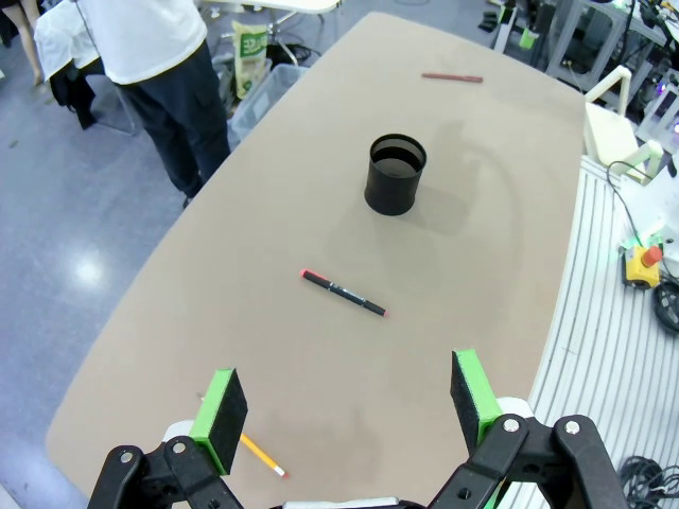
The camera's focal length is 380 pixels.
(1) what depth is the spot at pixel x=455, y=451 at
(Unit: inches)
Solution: 18 inches
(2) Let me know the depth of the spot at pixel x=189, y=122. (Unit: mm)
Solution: 1088 millimeters
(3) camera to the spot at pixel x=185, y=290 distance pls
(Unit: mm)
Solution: 541 millimeters
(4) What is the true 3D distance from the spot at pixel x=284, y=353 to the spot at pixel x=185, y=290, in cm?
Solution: 18 centimeters
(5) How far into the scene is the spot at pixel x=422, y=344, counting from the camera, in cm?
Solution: 52 centimeters
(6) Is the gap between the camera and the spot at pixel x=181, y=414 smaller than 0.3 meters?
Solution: no
